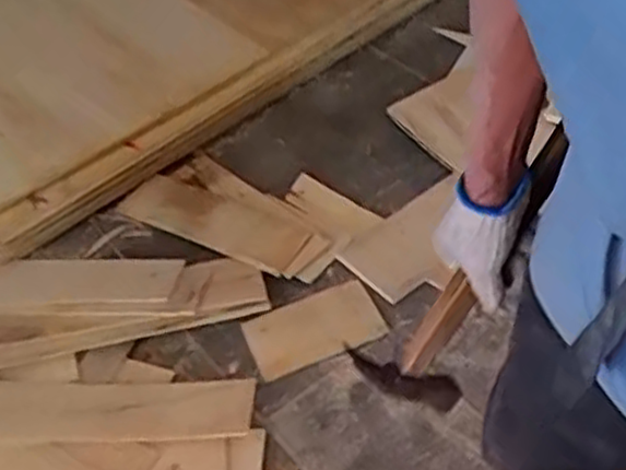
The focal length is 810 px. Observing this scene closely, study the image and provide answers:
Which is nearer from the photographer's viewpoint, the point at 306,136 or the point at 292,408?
the point at 292,408

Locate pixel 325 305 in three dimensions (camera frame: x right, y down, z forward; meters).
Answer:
(0.024, 0.139, 1.612)

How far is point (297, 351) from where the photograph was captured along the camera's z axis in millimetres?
1548

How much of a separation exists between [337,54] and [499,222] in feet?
4.59

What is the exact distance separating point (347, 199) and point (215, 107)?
39.1 cm

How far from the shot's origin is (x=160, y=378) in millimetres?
1518

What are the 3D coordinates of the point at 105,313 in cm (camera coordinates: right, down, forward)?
(-40.4, 15.2, 159.9)

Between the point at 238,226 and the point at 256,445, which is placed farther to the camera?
the point at 238,226

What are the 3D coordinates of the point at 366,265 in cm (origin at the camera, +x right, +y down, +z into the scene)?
(11.1, 6.2, 168.2)

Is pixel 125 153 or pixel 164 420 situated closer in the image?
pixel 164 420

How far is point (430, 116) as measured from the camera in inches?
75.30

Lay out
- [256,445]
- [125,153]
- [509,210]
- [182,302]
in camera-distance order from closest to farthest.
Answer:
1. [509,210]
2. [256,445]
3. [182,302]
4. [125,153]

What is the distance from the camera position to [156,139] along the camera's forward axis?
1845mm

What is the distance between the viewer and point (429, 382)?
0.81m

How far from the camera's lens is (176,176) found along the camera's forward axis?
189.6cm

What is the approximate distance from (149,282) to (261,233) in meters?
0.26

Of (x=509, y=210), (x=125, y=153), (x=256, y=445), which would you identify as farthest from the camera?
(x=125, y=153)

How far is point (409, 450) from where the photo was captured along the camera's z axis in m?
1.42

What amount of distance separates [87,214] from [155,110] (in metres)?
0.84

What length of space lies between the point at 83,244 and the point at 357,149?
2.117ft

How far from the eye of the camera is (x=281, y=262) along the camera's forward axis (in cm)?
167.2

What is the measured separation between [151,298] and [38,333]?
0.720 feet

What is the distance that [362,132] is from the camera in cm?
190.3
